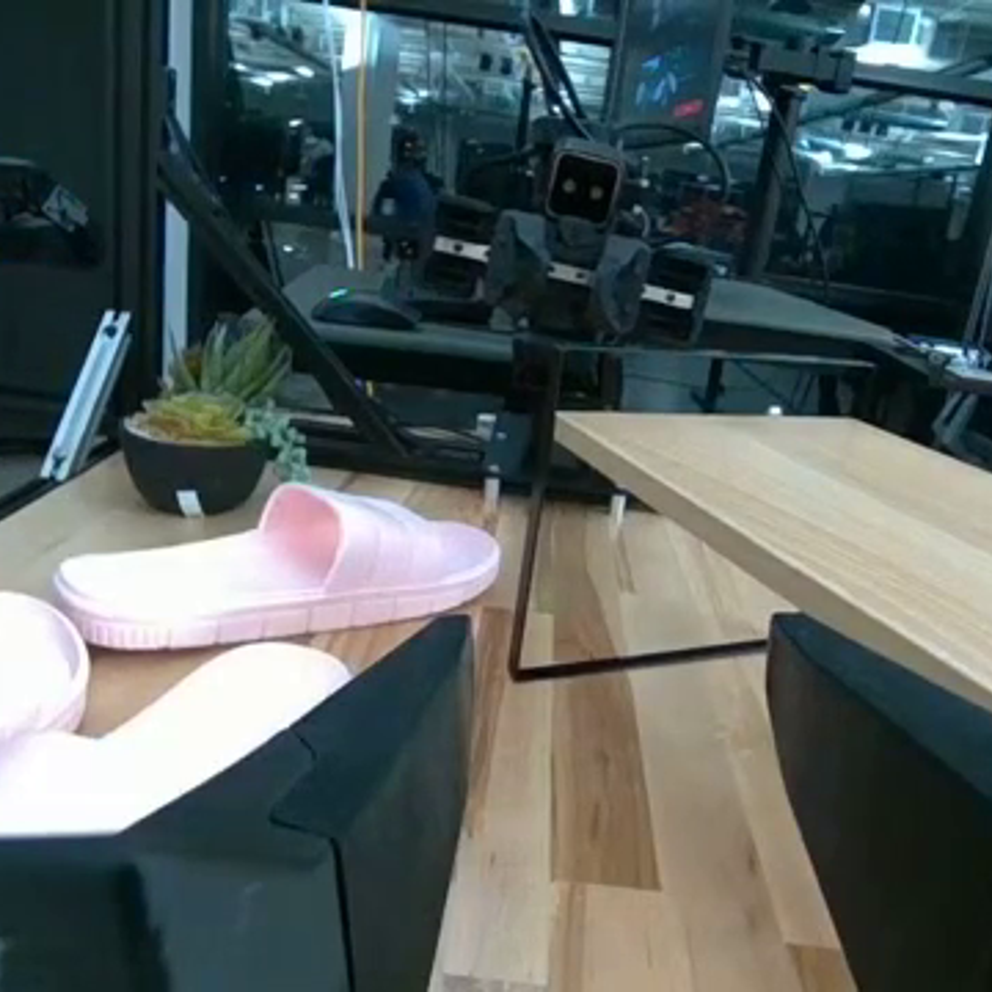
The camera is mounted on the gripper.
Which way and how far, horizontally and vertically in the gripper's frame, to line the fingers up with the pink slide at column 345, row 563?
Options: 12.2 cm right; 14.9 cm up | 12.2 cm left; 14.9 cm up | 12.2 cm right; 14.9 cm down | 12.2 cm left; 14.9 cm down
12.2 cm left; 14.9 cm down
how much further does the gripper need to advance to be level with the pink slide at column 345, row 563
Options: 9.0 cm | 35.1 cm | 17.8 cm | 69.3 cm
35.1 cm
